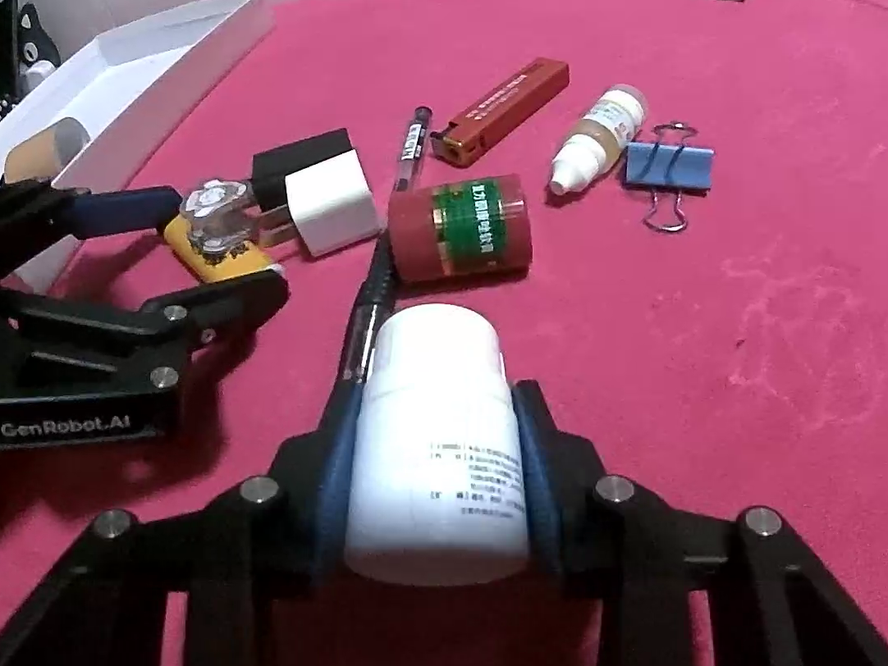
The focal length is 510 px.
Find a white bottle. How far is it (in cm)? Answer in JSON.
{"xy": [437, 446], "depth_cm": 8.7}
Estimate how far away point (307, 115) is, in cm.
25.9
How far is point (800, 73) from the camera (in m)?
0.206
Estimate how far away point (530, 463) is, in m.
0.089
